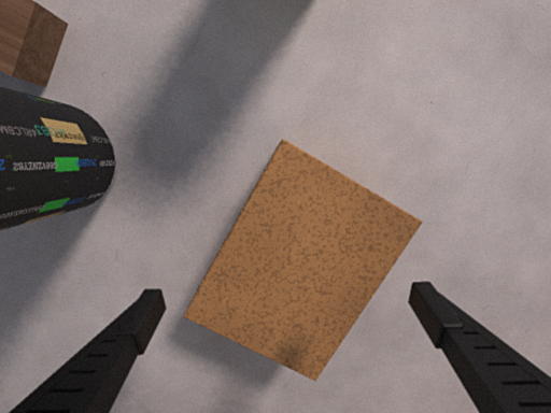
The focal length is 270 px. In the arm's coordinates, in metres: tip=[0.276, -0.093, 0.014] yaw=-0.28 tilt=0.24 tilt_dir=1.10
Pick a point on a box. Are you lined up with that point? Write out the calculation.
Box: pixel (300, 261)
Spot straight below the gripper: (279, 246)
Error right in the image ≈ 0.011 m
Error up in the image ≈ -0.008 m
Image right, in the arm's axes = (cos(yaw), sin(yaw)) = (cos(-0.28), sin(-0.28)) = (0.961, -0.276)
Image up, in the arm's axes = (-sin(yaw), cos(yaw)) = (0.276, 0.961)
Move = error right × image right + error up × image up = 0.011 × (0.961, -0.276) + (-0.008) × (0.276, 0.961) = (0.008, -0.011) m
New position = tip + move = (0.276, -0.093) + (0.008, -0.011) = (0.284, -0.104) m
Length of the move = √(0.008² + (-0.011)²) = 0.014 m
Lined up (within 0.02 m)? 0.014 < 0.02, so yes
